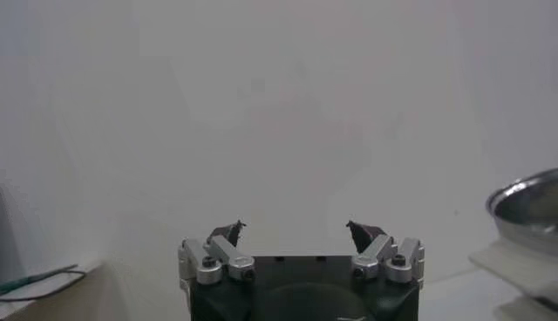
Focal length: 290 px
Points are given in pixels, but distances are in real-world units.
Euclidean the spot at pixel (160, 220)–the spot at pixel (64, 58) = 381 mm
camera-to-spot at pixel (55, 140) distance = 585 mm
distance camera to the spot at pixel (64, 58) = 576 mm
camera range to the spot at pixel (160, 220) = 596 mm
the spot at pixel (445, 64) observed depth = 593 mm
